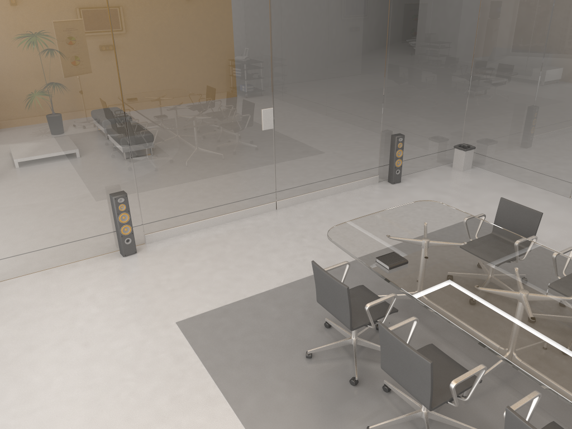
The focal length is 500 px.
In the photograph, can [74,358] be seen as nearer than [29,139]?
Yes

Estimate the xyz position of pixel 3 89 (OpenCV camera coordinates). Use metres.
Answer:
(-2.50, -1.11, 4.37)

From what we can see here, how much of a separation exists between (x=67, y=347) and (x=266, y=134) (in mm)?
3179

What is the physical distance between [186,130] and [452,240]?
3.01 metres

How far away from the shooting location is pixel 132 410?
341 cm

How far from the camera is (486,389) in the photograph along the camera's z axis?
11.6 feet

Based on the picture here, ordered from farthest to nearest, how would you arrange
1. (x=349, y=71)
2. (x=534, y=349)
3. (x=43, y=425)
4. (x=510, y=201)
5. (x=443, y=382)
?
(x=349, y=71), (x=510, y=201), (x=43, y=425), (x=443, y=382), (x=534, y=349)

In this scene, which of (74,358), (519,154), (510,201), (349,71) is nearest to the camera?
(74,358)

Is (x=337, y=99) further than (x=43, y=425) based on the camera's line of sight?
Yes

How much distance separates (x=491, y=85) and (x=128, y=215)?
5374 millimetres

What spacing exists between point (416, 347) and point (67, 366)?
2.73 m

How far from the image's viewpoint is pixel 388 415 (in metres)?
3.32

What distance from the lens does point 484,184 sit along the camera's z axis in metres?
7.07

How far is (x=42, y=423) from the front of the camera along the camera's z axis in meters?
3.32

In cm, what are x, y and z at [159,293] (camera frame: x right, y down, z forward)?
(-120, 75, 471)

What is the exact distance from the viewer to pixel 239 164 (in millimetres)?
5883

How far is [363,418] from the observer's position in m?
3.31

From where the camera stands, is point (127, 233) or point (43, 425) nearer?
point (43, 425)

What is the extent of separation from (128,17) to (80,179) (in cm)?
165

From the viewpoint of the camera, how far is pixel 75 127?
4.79 meters

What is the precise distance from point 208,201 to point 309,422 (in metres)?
3.16

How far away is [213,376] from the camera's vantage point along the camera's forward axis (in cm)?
368

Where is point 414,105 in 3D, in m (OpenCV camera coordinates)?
(1.82, -1.54, 7.04)
